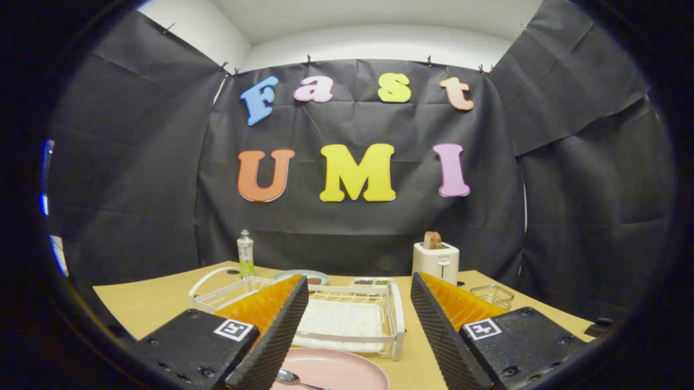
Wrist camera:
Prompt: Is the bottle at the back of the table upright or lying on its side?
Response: Upright

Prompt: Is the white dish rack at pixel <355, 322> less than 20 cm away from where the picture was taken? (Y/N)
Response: N

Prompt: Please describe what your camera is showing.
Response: Two gripper fingers reach over a wooden table with a white dish rack, a pink plate, a bottle and a toaster holding bread, in front of a black curtain with colourful letters spelling 'Fast UMI'.

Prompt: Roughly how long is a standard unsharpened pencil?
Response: About 19 centimetres

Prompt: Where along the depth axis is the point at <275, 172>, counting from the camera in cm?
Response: 101.4 cm

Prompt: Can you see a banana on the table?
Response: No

